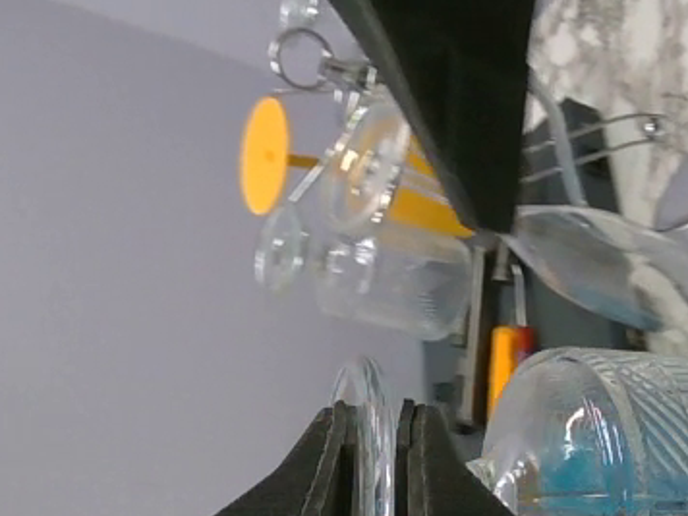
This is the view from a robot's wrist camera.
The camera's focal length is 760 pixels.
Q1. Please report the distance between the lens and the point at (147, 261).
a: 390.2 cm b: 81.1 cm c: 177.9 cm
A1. b: 81.1 cm

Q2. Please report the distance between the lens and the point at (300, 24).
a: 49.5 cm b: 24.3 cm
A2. a: 49.5 cm

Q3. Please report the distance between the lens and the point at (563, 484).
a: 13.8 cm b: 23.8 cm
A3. a: 13.8 cm

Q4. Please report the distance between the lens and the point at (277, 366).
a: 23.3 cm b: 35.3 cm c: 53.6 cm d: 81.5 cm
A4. d: 81.5 cm

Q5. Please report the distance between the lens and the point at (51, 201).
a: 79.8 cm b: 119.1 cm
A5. a: 79.8 cm

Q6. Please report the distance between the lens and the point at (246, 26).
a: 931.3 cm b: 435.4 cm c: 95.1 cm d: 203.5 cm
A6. c: 95.1 cm

